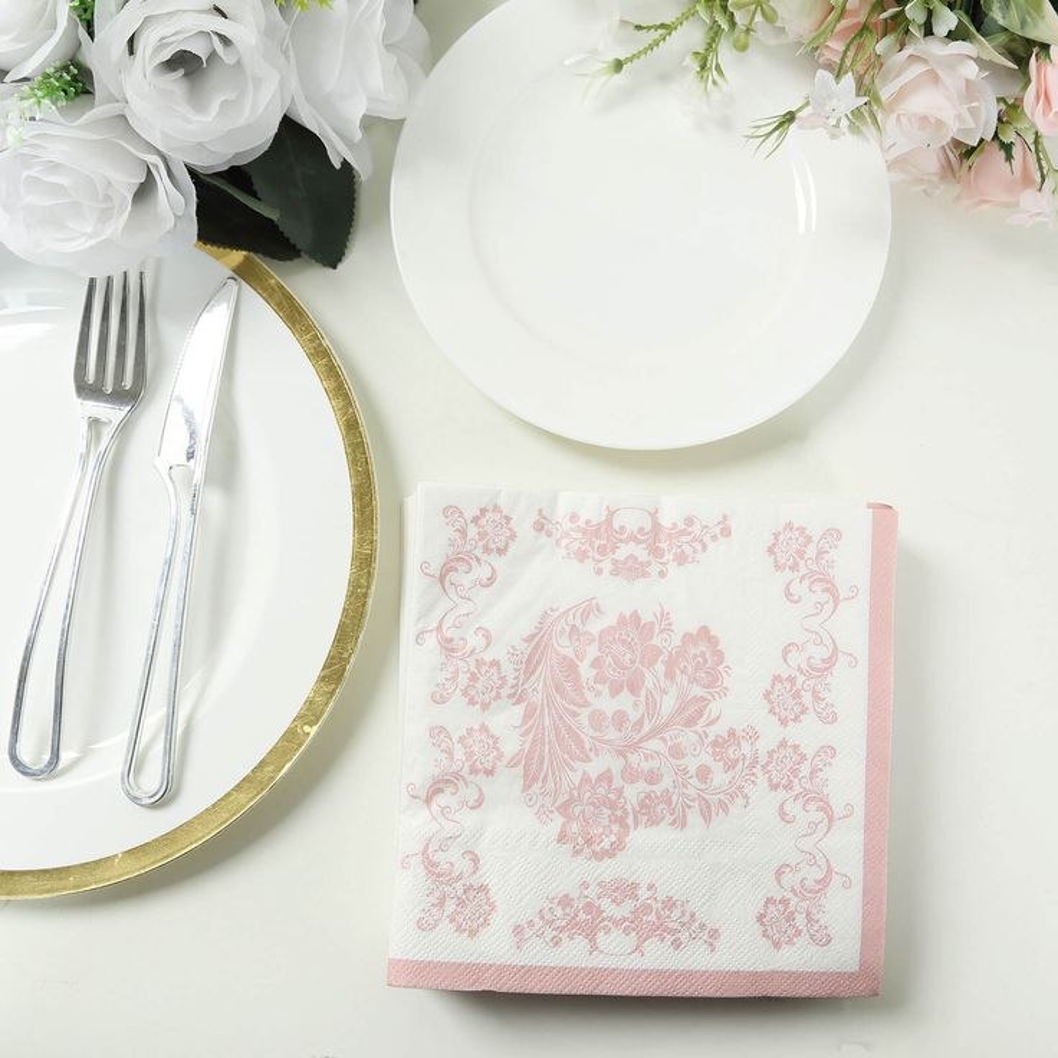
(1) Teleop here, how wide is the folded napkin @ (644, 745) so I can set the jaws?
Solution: 16.5 cm
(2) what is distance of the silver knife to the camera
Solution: 52.4 cm
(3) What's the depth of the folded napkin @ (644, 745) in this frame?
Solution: 51.1 cm
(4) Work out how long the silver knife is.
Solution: 18.0 cm
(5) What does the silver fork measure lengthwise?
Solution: 17.3 cm
